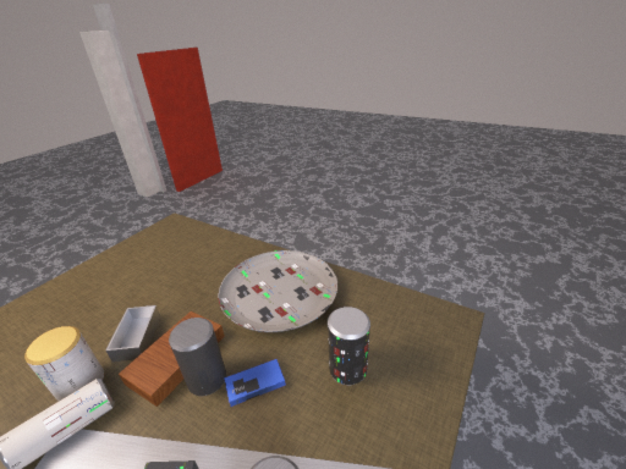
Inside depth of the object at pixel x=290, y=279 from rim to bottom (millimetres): 19
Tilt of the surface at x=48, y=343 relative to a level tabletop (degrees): 0
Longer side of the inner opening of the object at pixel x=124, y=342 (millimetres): 101
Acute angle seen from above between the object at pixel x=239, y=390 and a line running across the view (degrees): 22
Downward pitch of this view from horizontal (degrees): 33
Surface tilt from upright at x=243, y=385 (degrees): 90
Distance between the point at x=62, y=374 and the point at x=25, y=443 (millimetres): 92
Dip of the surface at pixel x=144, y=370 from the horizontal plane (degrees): 0
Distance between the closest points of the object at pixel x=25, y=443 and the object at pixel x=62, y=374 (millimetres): 9
